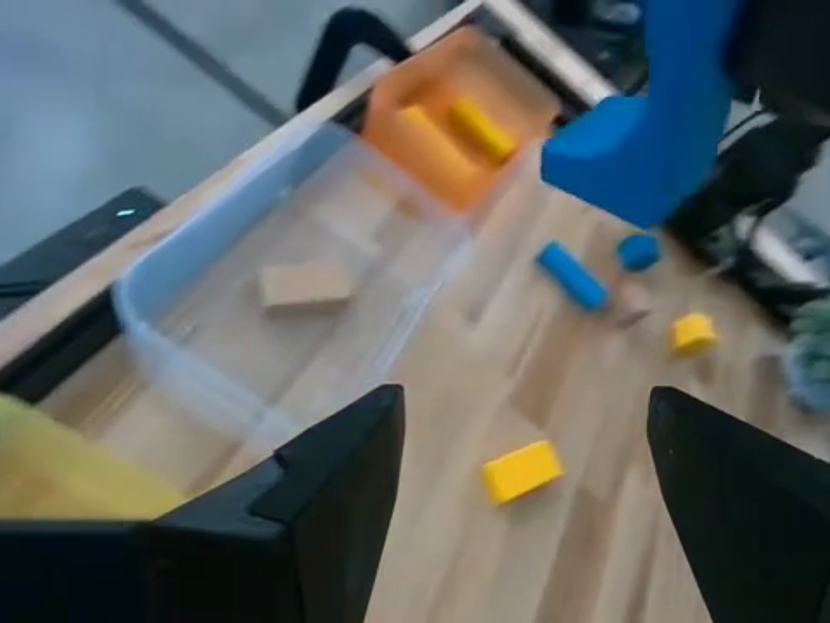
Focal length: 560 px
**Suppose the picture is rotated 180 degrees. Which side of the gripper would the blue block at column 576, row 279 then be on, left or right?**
Left.

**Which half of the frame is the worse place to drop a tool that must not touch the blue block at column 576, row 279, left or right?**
Right.

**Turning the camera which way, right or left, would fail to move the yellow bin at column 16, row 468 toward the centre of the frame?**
Right.

